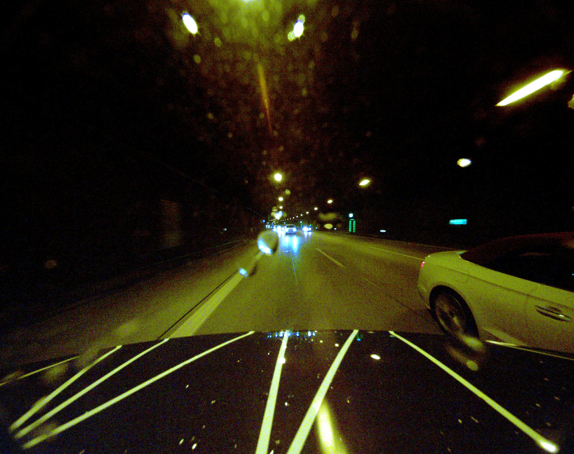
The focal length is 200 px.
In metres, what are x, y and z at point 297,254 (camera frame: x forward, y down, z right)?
(11.95, 1.48, 0.53)

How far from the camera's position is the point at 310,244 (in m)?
17.7

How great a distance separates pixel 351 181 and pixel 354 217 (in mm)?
16910

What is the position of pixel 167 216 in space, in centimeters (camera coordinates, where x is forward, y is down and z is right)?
(884, -55, -531)

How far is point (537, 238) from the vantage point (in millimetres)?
8712

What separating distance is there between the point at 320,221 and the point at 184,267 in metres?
51.1

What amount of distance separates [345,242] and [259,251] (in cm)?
846

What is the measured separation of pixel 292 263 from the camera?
9046 mm

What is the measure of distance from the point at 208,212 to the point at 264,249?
4627mm

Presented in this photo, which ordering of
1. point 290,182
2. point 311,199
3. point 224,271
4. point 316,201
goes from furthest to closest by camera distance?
point 316,201
point 311,199
point 290,182
point 224,271

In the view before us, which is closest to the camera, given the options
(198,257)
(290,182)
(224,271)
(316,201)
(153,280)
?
(153,280)

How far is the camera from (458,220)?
41.1 feet

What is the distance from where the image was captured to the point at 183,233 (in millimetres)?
10221

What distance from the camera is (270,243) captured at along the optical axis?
65.8 ft

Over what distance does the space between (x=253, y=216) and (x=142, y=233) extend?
2521cm

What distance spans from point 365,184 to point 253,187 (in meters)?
9.28

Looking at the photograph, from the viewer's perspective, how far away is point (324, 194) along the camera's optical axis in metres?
22.2

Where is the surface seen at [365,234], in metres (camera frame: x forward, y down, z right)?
(26.39, 0.72, 10.15)

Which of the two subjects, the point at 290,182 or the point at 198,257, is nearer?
the point at 198,257

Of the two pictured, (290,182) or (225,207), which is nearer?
(290,182)

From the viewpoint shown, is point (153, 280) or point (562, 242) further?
point (562, 242)

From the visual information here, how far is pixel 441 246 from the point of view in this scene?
304 cm

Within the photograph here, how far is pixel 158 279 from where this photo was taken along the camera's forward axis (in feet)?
21.9
